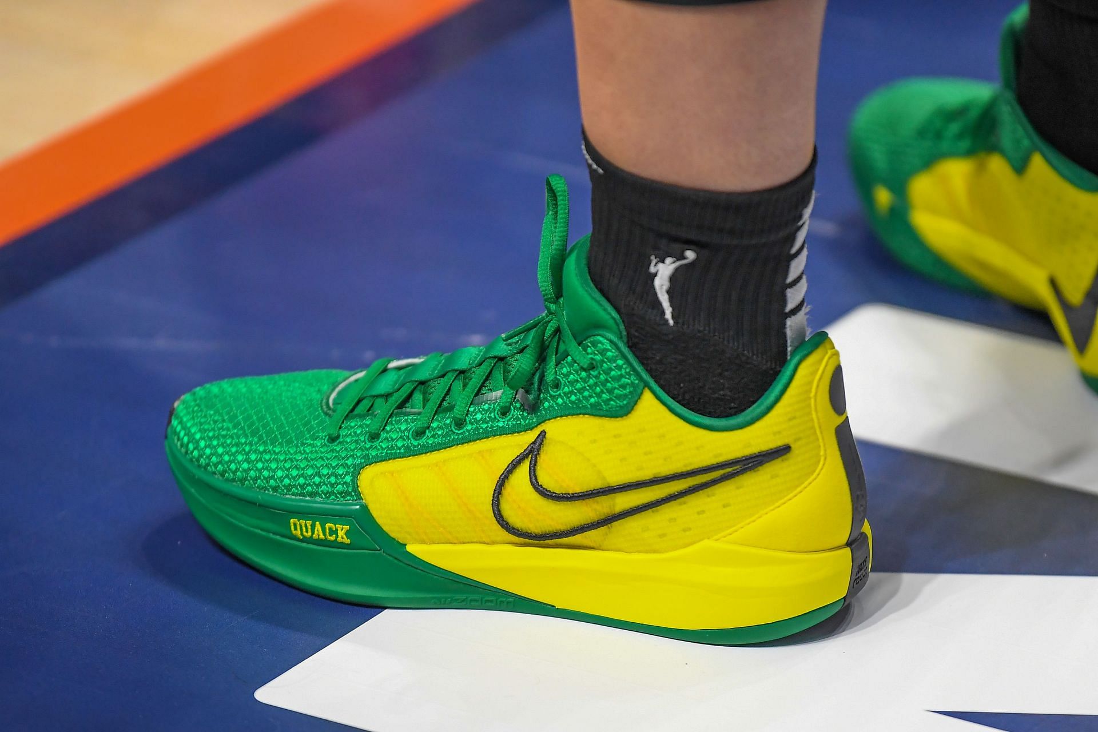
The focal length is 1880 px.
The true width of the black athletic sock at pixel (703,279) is 3.6 inches.
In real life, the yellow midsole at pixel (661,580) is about 7.2 inches long.
